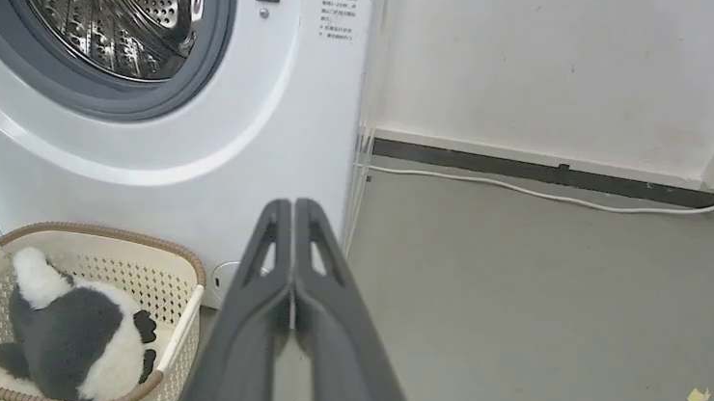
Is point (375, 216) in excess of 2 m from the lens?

Nope

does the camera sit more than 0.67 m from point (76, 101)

Nope

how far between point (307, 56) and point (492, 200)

0.693 m

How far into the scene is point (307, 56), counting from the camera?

0.422 m

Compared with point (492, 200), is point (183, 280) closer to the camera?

Yep

